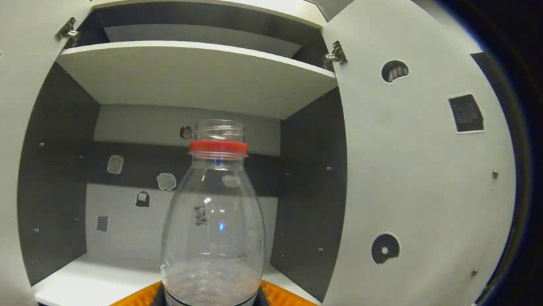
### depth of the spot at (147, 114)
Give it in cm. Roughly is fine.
44

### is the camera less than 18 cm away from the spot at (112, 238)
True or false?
false

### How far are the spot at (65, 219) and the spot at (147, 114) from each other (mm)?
338

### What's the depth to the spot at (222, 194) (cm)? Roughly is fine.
9

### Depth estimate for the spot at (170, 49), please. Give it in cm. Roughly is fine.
25

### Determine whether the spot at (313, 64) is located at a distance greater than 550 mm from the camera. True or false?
false

